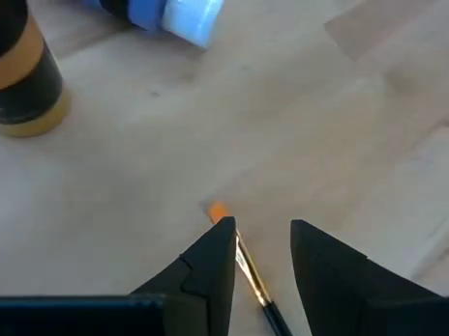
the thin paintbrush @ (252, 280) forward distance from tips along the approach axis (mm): 18
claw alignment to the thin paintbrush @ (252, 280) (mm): left 3 and down 35
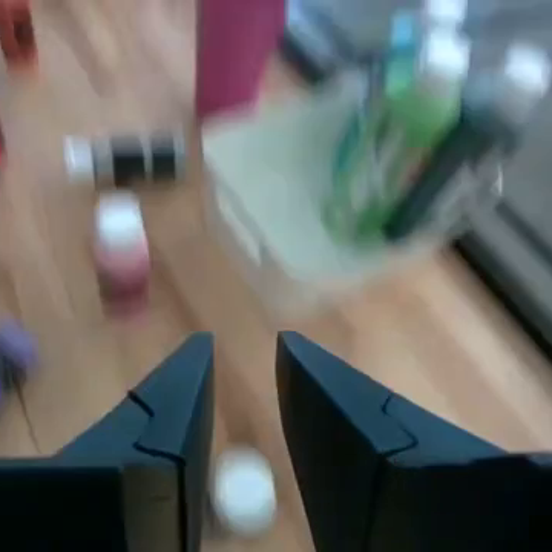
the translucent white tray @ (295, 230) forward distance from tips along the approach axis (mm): 304
